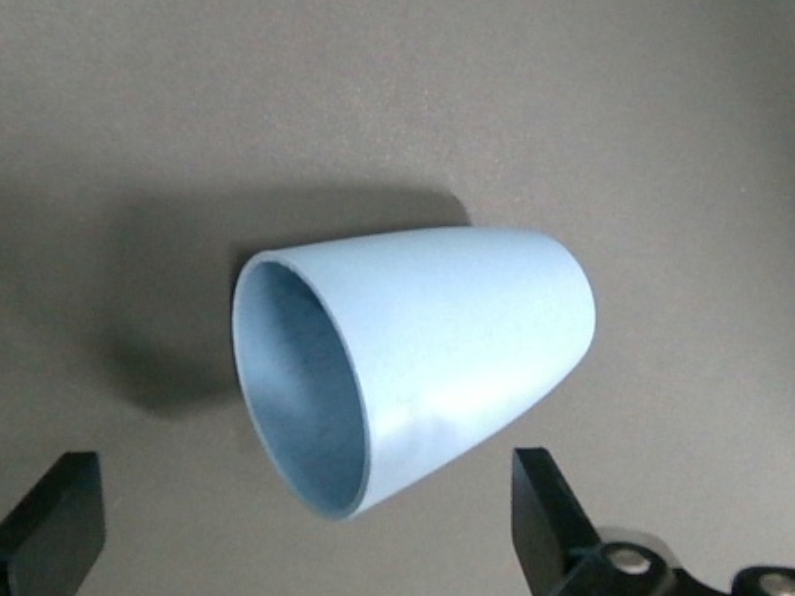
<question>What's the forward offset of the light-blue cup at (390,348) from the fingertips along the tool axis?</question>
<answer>0.026 m more.</answer>
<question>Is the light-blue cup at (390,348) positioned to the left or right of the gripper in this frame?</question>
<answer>I'd say right.</answer>
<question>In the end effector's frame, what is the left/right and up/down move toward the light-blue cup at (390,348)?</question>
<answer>Go 0.020 m to the right and 0.028 m up.</answer>
